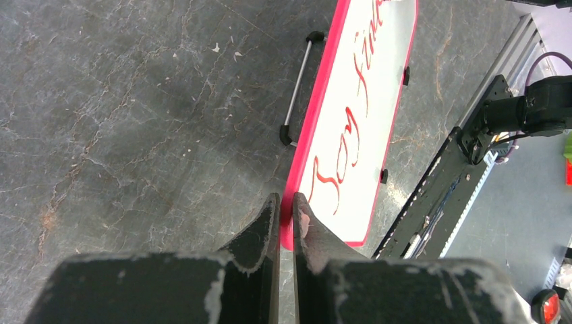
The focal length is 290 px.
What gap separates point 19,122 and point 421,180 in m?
0.515

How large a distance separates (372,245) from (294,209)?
351 mm

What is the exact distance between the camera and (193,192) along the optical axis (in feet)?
1.022

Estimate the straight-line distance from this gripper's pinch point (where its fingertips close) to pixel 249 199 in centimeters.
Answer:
19.8

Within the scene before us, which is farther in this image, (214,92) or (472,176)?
(472,176)

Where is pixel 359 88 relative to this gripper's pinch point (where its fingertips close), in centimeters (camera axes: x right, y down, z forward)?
(5.3, -7.4, 6.8)

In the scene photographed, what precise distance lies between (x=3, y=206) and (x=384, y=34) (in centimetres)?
35.8

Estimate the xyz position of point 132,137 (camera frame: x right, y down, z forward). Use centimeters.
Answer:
(-15.5, -2.5, 28.5)

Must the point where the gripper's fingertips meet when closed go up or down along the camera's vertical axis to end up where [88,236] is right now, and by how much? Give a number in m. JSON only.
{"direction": "down", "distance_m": 0.049}

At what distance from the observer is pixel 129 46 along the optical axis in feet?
0.934

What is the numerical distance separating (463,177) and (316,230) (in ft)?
1.745

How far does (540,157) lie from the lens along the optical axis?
67.2cm

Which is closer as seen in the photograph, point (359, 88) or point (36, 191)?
point (359, 88)

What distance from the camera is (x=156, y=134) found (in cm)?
29.5

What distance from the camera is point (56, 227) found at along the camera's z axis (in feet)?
0.841

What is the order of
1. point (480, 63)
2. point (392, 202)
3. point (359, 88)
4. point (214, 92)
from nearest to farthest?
1. point (359, 88)
2. point (214, 92)
3. point (392, 202)
4. point (480, 63)

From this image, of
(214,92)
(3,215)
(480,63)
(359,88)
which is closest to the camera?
(359,88)

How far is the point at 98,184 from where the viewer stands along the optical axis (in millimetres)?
272

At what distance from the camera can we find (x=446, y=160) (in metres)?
0.510

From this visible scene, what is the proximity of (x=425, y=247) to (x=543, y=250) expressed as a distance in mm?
421

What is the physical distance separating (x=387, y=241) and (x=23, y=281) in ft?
1.390

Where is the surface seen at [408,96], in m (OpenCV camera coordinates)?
(0.190, -0.106, 0.468)

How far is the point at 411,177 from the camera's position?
0.470 meters

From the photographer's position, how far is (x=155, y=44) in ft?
0.969

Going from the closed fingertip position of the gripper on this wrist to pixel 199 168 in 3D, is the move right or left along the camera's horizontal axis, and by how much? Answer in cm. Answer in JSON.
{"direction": "left", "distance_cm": 9.6}

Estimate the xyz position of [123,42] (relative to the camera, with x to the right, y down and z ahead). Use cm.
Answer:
(-16.3, -11.8, 28.2)

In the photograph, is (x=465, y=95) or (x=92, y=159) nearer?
(x=92, y=159)
